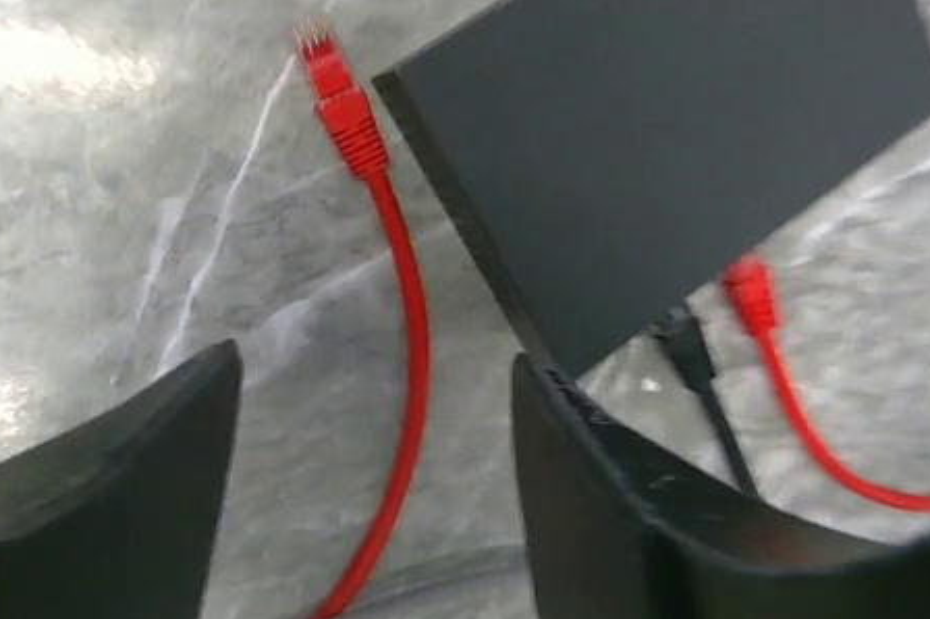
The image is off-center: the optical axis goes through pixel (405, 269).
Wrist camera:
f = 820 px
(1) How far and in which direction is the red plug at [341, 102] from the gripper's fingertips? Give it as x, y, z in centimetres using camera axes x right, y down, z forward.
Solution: -1.1, -6.1, 6.3
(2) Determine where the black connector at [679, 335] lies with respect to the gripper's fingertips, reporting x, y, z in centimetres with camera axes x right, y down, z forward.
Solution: 9.0, 0.3, 9.9
